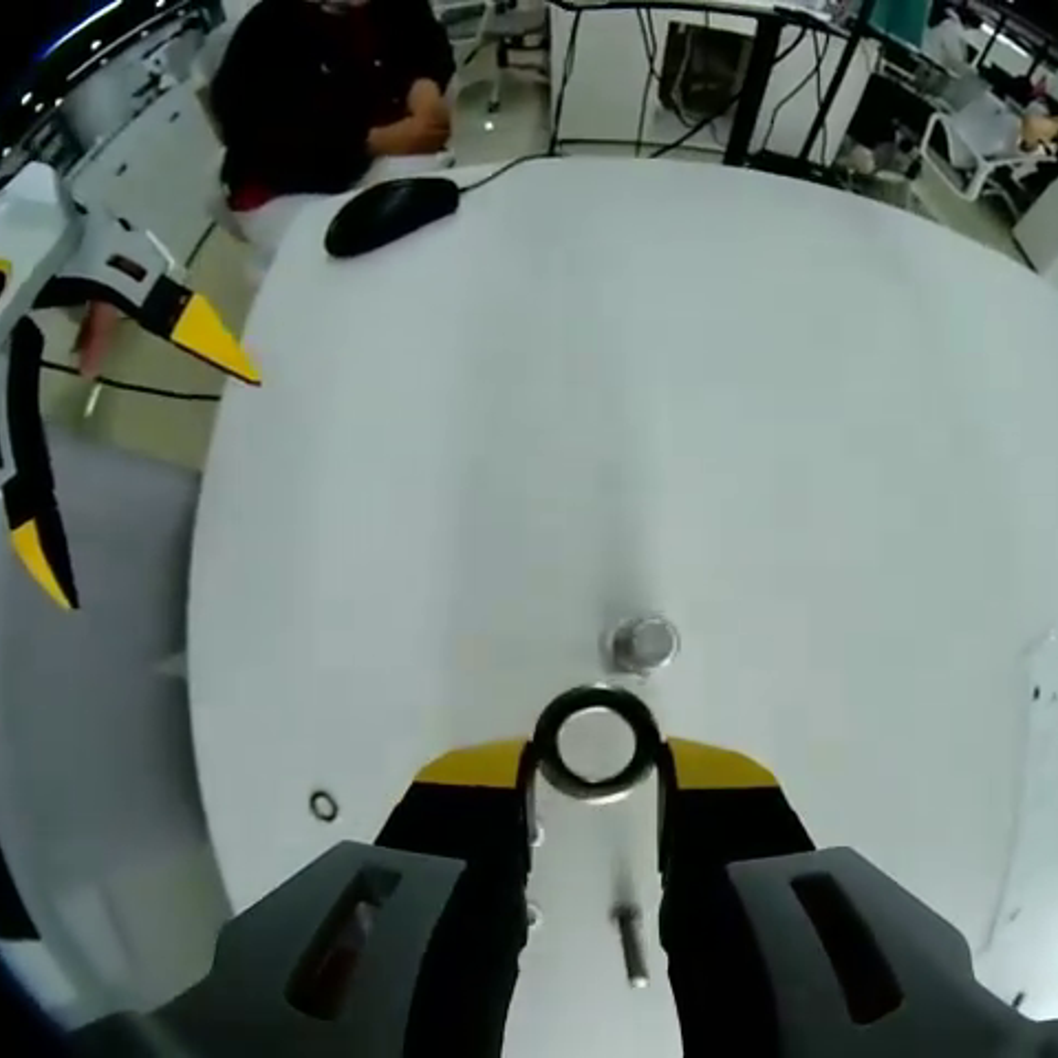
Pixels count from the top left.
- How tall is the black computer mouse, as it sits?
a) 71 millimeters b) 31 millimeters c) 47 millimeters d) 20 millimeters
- b) 31 millimeters
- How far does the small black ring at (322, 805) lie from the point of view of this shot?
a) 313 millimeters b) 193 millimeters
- b) 193 millimeters
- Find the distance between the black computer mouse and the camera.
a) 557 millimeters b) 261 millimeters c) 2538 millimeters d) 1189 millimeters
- b) 261 millimeters
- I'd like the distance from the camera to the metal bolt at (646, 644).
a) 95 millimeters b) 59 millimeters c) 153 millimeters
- c) 153 millimeters
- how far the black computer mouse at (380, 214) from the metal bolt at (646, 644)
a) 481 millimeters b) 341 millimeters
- b) 341 millimeters
